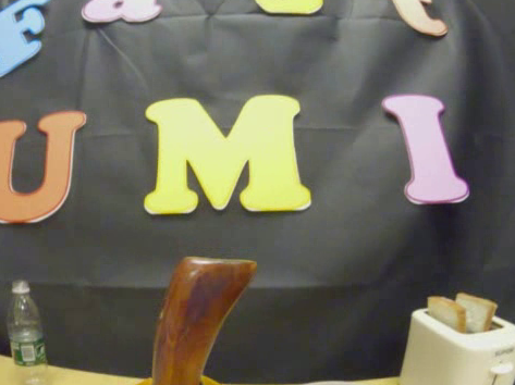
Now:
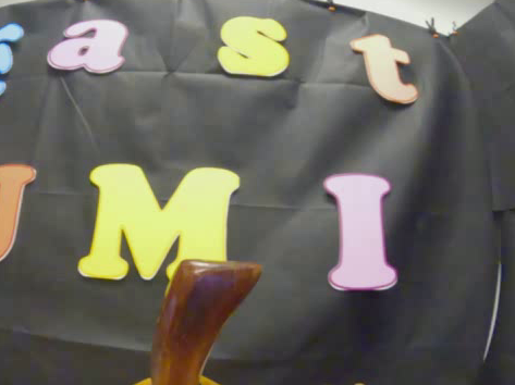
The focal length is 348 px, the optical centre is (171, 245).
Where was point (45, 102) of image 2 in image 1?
[86, 53]
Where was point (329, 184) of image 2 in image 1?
[387, 104]
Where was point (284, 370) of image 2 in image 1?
[376, 293]
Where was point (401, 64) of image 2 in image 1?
[424, 3]
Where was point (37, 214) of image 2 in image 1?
[92, 157]
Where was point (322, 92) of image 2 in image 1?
[360, 26]
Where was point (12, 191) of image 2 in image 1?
[62, 139]
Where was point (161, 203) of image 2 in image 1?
[224, 132]
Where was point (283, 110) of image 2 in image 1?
[327, 42]
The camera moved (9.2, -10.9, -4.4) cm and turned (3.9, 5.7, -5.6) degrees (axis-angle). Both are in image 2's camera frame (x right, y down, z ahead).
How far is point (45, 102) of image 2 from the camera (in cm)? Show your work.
Match in image 1: (86, 53)
Lens distortion: too large to triangulate
Depth ≈ 80.4 cm
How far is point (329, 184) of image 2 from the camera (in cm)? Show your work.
Match in image 1: (387, 104)
Lens distortion: too large to triangulate
Depth ≈ 72.3 cm
